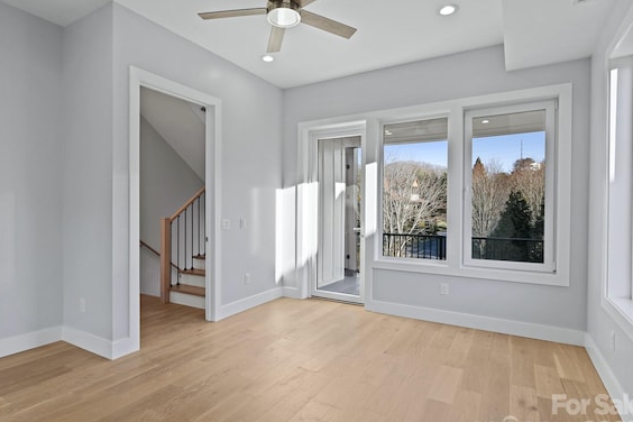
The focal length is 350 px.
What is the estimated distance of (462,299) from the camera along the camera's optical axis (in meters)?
3.75

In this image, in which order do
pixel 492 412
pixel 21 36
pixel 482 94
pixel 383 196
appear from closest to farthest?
pixel 492 412 < pixel 21 36 < pixel 482 94 < pixel 383 196

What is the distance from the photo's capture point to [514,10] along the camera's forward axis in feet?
8.33

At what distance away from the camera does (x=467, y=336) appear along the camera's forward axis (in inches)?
136

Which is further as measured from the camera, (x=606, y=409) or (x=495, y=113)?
(x=495, y=113)

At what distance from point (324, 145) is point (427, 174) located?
1515 mm

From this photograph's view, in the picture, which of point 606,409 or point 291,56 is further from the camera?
point 291,56

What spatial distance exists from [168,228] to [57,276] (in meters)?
1.58

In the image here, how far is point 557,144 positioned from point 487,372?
89.0 inches

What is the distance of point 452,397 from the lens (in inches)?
90.9

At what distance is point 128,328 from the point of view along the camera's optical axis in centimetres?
297

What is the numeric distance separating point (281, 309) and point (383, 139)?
245 centimetres

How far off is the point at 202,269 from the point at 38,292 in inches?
81.8

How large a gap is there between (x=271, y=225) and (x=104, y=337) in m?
2.32

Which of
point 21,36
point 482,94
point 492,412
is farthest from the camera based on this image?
point 482,94

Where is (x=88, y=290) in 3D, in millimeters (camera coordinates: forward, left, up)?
(3053, 2030, -704)

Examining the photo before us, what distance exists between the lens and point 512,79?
11.7 feet

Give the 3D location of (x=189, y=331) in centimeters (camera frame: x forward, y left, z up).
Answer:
(351, 130, -123)

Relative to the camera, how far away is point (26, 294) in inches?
119

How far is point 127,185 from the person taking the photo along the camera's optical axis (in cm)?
297

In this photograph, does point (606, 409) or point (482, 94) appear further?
point (482, 94)

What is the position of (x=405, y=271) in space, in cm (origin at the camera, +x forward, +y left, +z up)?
(407, -103, -70)

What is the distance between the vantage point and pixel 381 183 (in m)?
4.39
